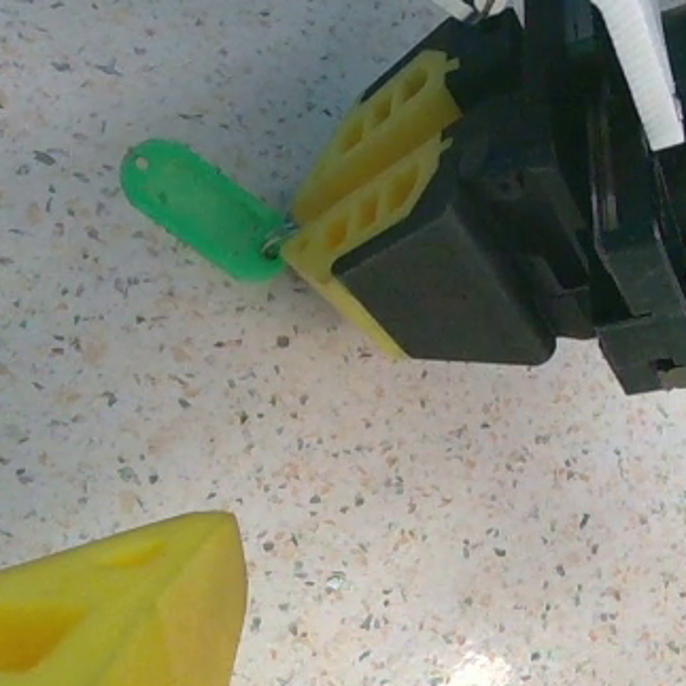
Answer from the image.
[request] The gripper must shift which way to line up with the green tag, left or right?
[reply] Left.
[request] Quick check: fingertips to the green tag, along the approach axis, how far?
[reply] 0.131m.
